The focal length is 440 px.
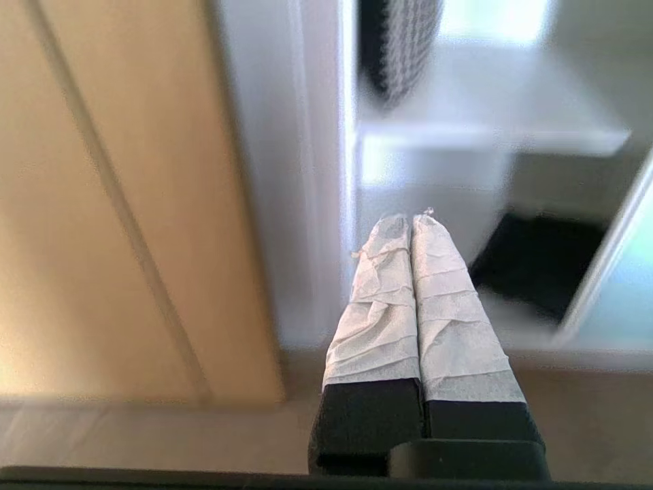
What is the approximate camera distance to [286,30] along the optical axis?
1.763 ft

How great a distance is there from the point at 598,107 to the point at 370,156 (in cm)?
62.3

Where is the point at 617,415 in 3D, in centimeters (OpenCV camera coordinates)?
(62.7, 36.7, 89.1)

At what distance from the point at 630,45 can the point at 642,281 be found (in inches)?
23.84

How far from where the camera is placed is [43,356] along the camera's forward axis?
83.7 centimetres

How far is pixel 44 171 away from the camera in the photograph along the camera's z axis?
55.5 centimetres

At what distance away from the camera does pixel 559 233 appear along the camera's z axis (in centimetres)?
109.3

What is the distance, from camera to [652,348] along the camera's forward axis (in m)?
0.93

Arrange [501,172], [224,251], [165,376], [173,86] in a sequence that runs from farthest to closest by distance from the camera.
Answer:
[501,172]
[165,376]
[224,251]
[173,86]

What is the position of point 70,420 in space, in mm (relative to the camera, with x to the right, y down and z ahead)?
(-529, 366, 956)

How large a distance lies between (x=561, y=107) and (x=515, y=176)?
1.726 feet

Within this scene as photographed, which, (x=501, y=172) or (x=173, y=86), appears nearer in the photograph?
(x=173, y=86)

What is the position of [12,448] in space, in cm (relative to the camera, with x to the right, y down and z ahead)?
(-62.3, 40.6, 92.6)

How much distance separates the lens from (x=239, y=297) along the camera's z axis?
695 millimetres

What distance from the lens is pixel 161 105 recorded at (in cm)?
48.9

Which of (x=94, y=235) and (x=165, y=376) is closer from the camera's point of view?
(x=94, y=235)

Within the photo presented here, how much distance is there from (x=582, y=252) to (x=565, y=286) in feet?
0.43

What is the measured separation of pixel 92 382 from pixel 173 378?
6.42 inches

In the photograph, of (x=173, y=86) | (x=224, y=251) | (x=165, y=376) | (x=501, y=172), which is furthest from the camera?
(x=501, y=172)

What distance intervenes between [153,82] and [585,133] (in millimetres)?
681

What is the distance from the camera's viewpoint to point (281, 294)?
86.5 centimetres

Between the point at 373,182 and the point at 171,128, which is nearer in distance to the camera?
the point at 171,128

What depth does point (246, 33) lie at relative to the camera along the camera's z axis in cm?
54.2
